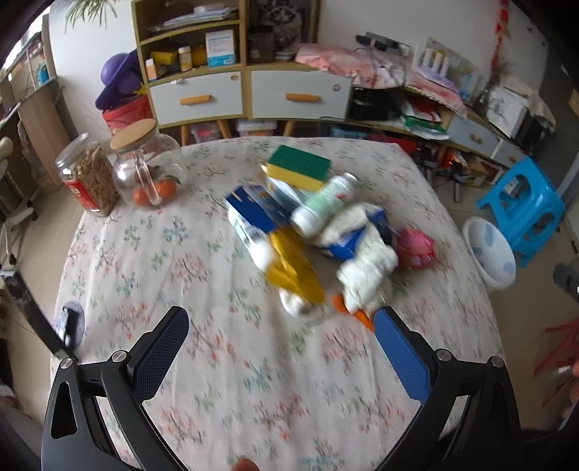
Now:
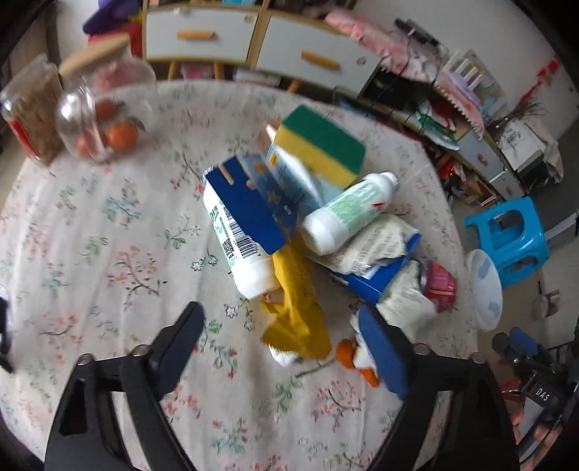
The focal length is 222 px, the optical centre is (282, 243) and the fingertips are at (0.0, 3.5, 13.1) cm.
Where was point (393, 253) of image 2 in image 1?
[358, 224]
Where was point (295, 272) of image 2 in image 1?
[285, 243]
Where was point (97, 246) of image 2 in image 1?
[161, 258]
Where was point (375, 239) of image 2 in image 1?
[344, 218]
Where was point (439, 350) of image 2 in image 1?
[439, 303]
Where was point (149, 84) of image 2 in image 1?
[174, 150]
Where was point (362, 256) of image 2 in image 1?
[335, 231]
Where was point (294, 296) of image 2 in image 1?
[285, 256]
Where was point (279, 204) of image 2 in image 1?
[273, 210]
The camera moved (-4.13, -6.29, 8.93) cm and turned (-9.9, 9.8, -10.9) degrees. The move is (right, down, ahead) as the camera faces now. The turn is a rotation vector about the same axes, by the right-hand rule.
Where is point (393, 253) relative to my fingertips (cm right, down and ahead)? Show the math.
Same point in image 1: (358, 224)
Lens distortion: too large to triangulate
Estimated depth ≈ 17.6 cm
Right of the camera ≈ 9.6 cm
Down from the camera ≈ 0.8 cm
Offset = (right, down, depth) − fingertips = (9.6, 0.8, 17.6) − (0.0, 3.5, 13.1) = (9.6, -2.7, 4.5) cm
If I closed now, would that point be between the fingertips? no
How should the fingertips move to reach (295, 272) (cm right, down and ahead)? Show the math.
Same point in image 1: (285, 243)
Lens distortion: small
Corrected for the turn = (285, 243) rotated by (9.9, -9.8, 10.9) degrees = (250, 201)
Disparity in y = 201 − 272 = -71 px
Pixels from centre = 201 − 243 = -42 px
Depth = (focal length × move down − pixels from centre × move ahead) ÷ disparity = (222 × (-6.29) − (-42) × 8.93) ÷ (-71) = (-1396.38 − (-375.06)) ÷ (-71) = -1021.32 ÷ (-71) = 14.4 cm
Right of the camera = (x − centre x) × depth ÷ focal length = (295 − 282) × 14.4 ÷ 222 = 0.8 cm
Down from the camera = (y − centre y) × depth ÷ focal length = (272 − 243) × 14.4 ÷ 222 = 1.9 cm
Offset = (right, down, depth) − fingertips = (0.8, 1.9, 14.4) − (0.0, 3.5, 13.1) = (0.8, -1.6, 1.3) cm
If I closed now, would that point be between the fingertips? no
